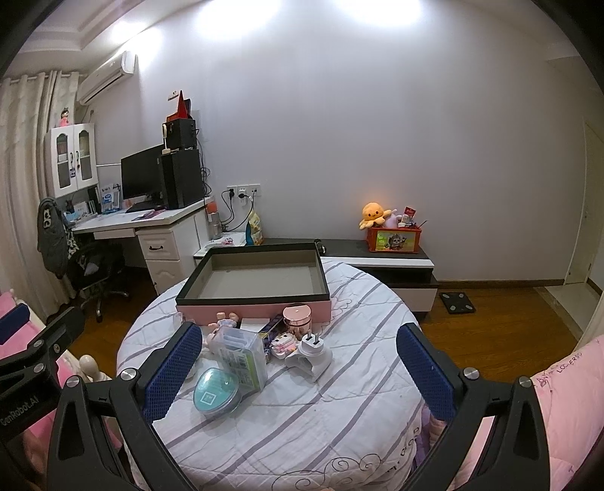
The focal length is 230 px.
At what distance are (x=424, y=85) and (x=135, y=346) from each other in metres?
1.883

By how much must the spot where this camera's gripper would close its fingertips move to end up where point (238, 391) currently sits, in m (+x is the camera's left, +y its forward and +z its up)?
(0.075, 0.124, -0.129)

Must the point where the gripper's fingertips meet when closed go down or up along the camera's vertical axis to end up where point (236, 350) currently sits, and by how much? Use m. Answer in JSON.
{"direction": "down", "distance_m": 0.069}

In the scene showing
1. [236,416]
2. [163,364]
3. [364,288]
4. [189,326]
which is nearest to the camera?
[163,364]

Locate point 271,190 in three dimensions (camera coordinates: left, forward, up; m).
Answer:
(0.177, 1.525, 0.468)

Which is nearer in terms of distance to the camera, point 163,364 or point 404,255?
point 163,364

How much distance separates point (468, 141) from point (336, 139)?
3.176 feet

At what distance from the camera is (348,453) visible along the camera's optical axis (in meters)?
0.187

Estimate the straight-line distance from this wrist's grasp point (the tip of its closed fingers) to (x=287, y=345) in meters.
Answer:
0.218

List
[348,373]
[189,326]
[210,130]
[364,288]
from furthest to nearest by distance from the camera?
1. [210,130]
2. [364,288]
3. [348,373]
4. [189,326]

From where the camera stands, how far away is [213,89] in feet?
4.085

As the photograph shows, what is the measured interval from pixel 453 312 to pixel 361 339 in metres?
1.431

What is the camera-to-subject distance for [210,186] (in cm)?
156.5

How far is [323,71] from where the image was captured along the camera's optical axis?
1130mm

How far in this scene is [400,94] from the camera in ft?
3.674

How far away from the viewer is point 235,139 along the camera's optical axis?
4.592 feet

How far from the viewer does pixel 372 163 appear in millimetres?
1358

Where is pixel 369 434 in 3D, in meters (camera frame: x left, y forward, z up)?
(-0.082, 0.205, -0.203)

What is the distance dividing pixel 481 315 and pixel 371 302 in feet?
4.953

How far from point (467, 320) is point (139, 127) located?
2963 millimetres

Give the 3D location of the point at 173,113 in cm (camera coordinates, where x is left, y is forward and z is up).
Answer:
(78.8, 111.1, 92.9)

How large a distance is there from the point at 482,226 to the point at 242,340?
1904 mm

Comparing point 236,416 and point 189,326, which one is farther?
point 236,416

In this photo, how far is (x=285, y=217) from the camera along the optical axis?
1.594 meters

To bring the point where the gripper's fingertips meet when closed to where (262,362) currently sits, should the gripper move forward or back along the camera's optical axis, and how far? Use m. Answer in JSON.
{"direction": "forward", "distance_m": 0.146}

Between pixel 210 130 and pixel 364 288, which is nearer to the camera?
pixel 364 288

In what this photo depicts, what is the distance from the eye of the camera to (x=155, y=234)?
1169mm
